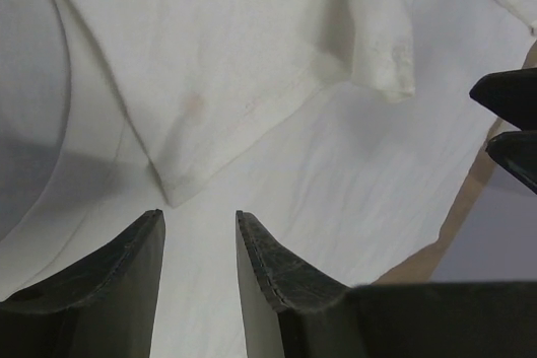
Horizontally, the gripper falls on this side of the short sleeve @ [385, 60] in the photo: left
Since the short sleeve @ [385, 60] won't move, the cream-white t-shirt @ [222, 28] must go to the right in the image to meet it.
